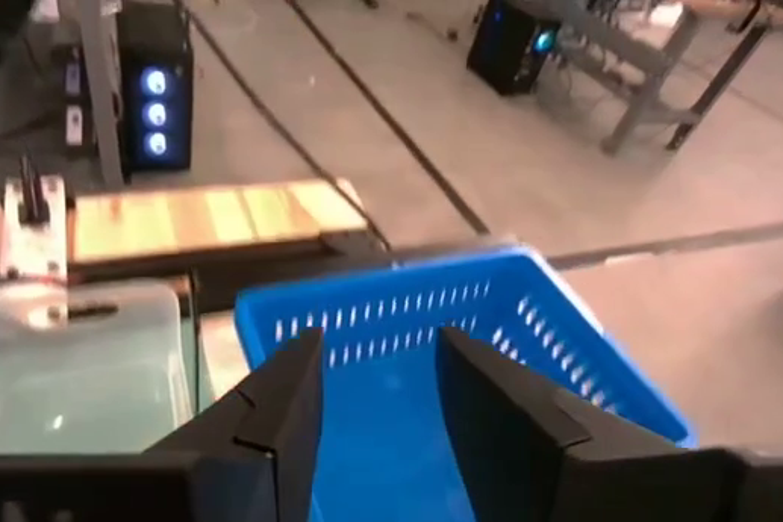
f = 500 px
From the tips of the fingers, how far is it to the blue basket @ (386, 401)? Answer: approx 137 millimeters
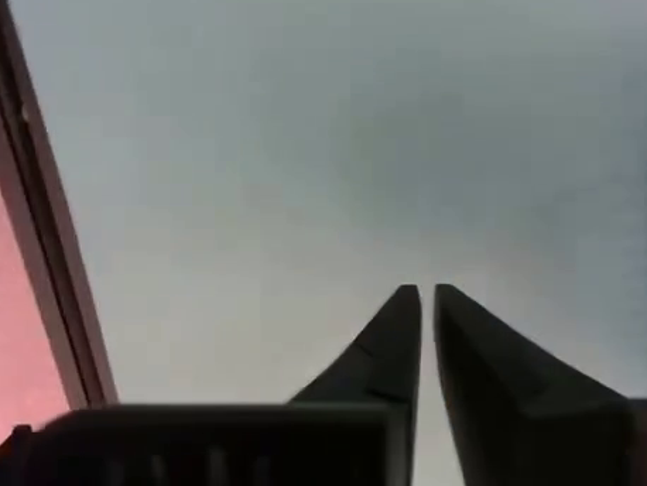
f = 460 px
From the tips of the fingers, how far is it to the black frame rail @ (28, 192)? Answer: approx 120 millimeters
